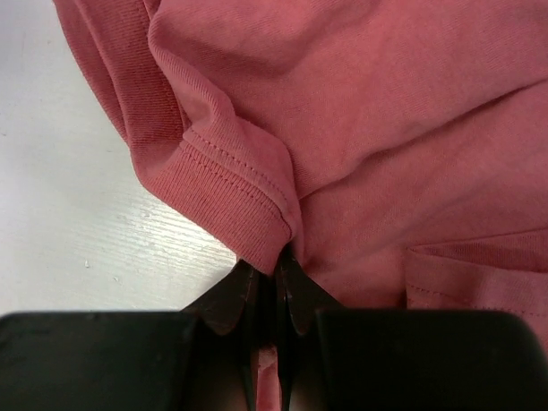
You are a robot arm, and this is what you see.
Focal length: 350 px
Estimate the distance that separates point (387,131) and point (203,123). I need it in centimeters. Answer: 6 centimeters.
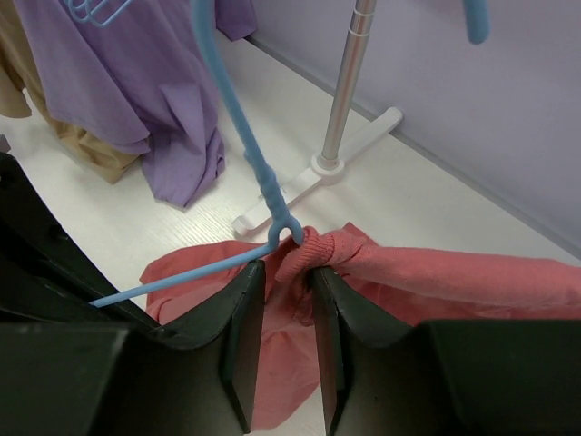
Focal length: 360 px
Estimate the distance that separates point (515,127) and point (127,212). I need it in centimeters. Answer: 60 centimeters.
